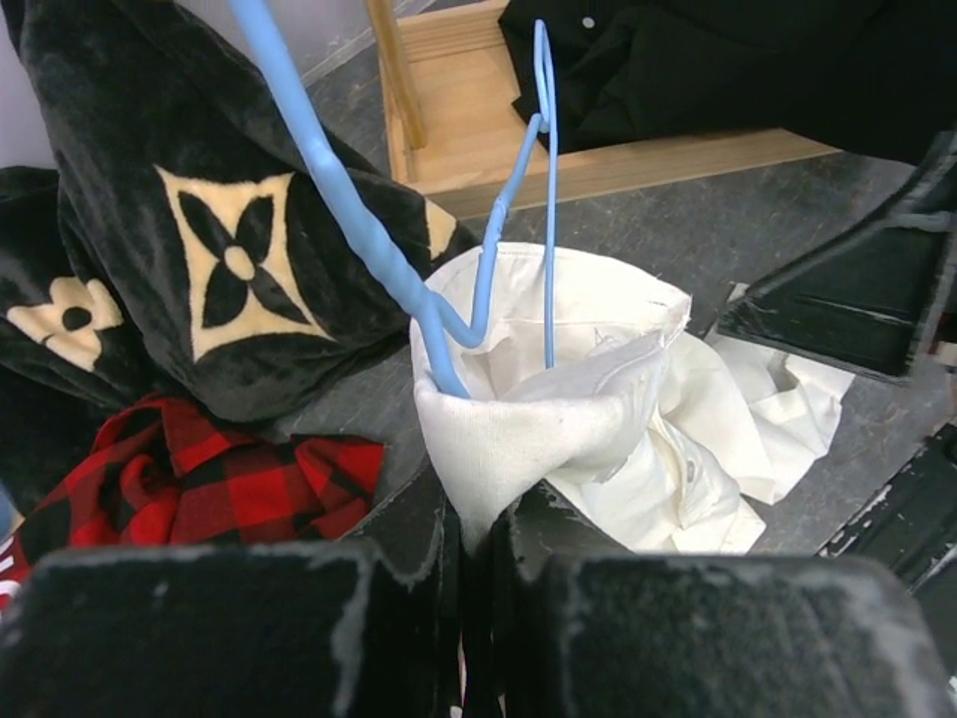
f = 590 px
How far is the red plaid shirt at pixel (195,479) from the end effector fingertips? Reply in plain English. Measured at the fingertips, my distance to the red plaid shirt is 35.1 cm.
